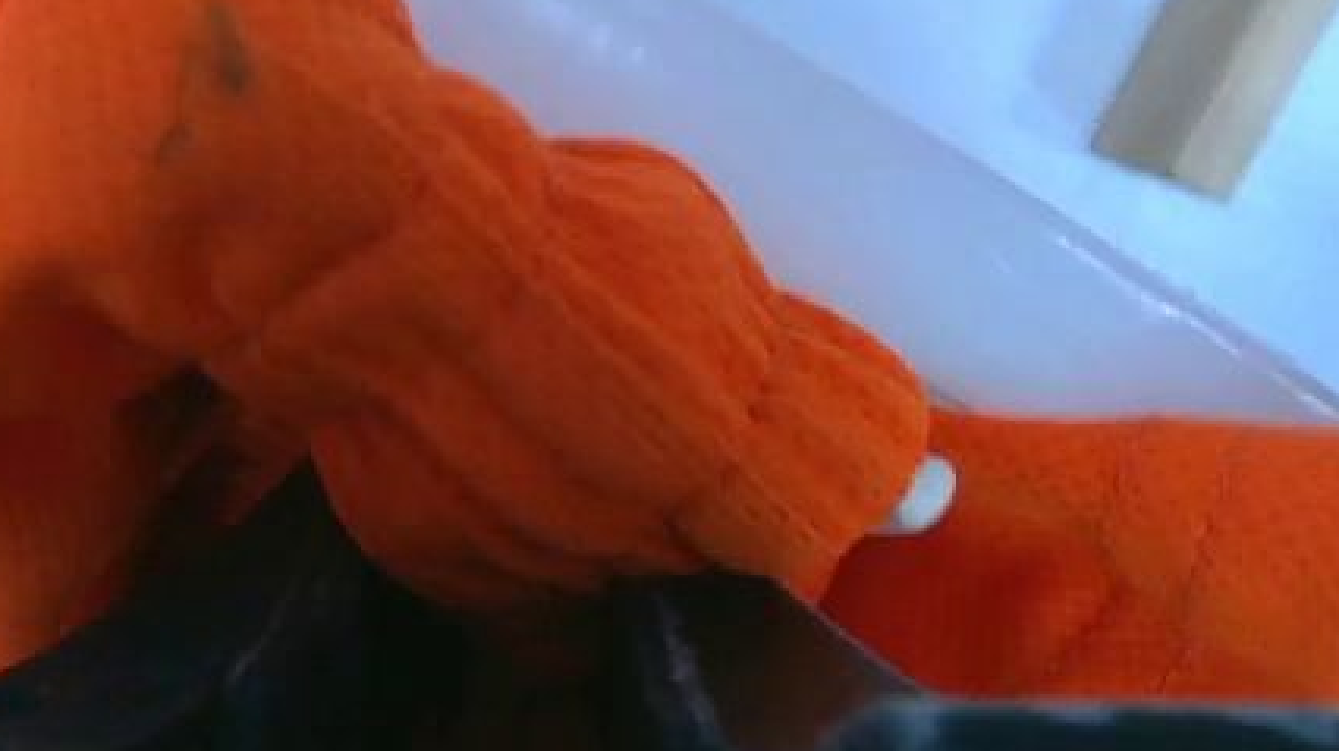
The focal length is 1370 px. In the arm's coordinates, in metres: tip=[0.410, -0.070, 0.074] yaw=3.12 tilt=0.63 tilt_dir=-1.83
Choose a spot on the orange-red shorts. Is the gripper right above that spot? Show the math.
Orange-red shorts: pixel (463, 306)
Going straight down, the gripper lands at: (512, 440)
Offset right in the picture ≈ -0.009 m
Offset up in the picture ≈ 0.030 m
Picture right, in the arm's axes = (cos(yaw), sin(yaw)) = (cos(3.12), sin(3.12)) = (-1.000, 0.022)
Picture up, in the arm's axes = (-sin(yaw), cos(yaw)) = (-0.022, -1.000)
Move = offset right × picture right + offset up × picture up = -0.009 × (-1.000, 0.022) + 0.030 × (-0.022, -1.000) = (0.008, -0.030) m
Goal = tip + move = (0.410, -0.070) + (0.008, -0.030) = (0.418, -0.100) m
Distance to move = √(0.008² + (-0.030)²) = 0.031 m
Lined up (within 0.02 m)? 0.031 ≥ 0.02, so no
